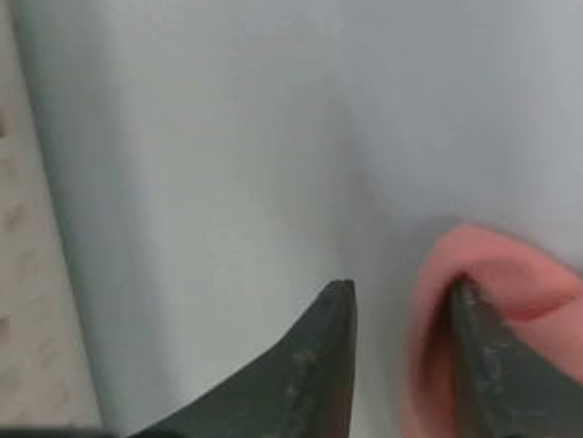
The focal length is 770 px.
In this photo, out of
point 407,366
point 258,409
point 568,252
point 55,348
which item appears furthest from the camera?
point 55,348

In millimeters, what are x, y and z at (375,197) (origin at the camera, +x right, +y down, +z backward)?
(17, -5, -152)

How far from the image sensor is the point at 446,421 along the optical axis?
0.508 feet

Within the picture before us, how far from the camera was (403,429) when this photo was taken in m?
0.161

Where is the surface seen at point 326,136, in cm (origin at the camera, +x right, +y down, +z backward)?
(0.7, -1.7, -15.4)

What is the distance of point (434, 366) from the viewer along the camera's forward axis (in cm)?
15.3

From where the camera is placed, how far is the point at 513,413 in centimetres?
8.1

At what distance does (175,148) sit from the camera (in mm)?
175

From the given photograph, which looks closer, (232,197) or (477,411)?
(477,411)

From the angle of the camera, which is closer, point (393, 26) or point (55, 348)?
point (393, 26)

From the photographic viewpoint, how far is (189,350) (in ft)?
0.622

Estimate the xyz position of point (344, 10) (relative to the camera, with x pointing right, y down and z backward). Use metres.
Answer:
(0.010, -0.040, -0.144)

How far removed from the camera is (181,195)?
177 millimetres

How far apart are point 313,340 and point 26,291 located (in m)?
0.089

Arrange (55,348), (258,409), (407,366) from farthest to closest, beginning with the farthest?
(55,348)
(407,366)
(258,409)

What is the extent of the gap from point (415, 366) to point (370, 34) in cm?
6.7

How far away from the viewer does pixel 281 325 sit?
0.173 metres

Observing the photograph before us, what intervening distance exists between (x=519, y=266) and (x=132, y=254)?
0.095 meters

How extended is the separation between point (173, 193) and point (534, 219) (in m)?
0.083

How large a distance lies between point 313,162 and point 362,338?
0.039m

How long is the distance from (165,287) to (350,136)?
63mm

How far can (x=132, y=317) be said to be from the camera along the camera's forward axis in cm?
19.5

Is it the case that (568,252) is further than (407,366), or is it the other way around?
(407,366)
